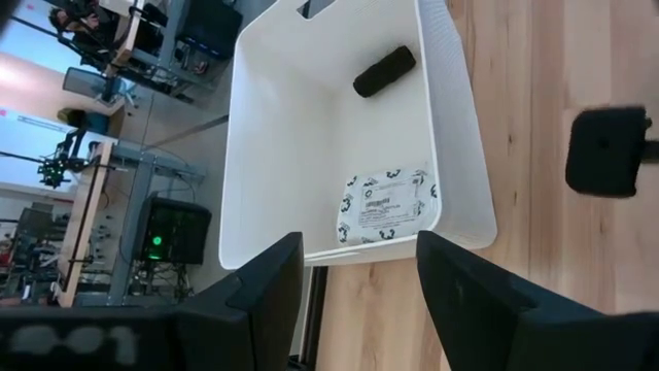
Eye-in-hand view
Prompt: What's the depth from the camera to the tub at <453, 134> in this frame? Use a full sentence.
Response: The distance from the camera to the tub at <453, 134> is 32.0cm.

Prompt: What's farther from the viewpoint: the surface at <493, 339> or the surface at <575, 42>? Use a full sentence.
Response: Of the pair the surface at <493, 339> and the surface at <575, 42>, the one farther out is the surface at <575, 42>.

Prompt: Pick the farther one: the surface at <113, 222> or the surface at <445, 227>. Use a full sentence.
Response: Of the surface at <113, 222> and the surface at <445, 227>, the one sitting further away is the surface at <113, 222>.

